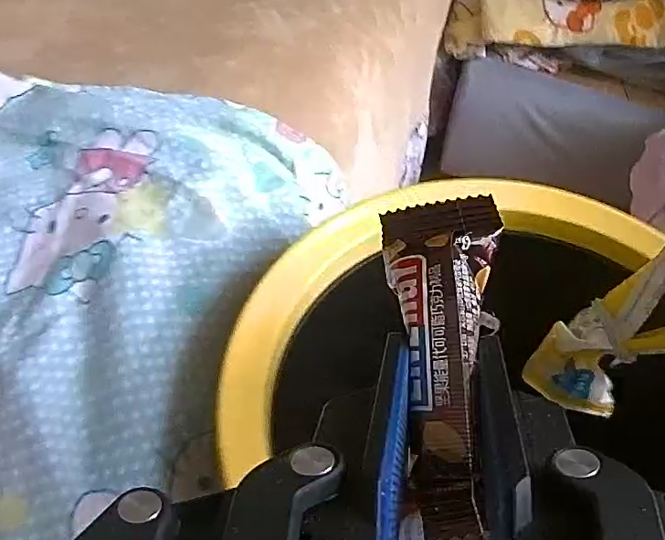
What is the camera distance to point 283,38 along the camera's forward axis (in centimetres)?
47.4

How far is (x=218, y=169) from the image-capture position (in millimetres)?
317

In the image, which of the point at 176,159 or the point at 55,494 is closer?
the point at 55,494

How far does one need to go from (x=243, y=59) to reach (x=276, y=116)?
0.079 metres

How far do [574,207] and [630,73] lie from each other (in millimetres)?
695

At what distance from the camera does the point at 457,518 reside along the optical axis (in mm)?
101

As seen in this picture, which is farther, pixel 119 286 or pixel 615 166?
pixel 615 166

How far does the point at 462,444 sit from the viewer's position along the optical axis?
10.1cm

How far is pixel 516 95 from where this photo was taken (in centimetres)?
85.4

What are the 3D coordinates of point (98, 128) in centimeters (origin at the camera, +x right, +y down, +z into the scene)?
(-14.8, -8.2, 31.8)

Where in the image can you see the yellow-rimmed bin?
[266,345]

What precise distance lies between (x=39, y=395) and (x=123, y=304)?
6.0 centimetres

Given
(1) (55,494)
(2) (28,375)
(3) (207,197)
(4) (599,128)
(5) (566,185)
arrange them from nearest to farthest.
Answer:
(1) (55,494)
(2) (28,375)
(3) (207,197)
(4) (599,128)
(5) (566,185)

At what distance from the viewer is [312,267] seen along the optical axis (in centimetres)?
25.9

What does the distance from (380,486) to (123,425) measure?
0.174 m

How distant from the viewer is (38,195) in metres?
0.294

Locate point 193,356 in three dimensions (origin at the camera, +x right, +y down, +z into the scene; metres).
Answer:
(-0.064, 0.040, 0.249)

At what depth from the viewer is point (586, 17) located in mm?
762

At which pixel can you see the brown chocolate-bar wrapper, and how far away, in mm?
(444, 336), 116 mm
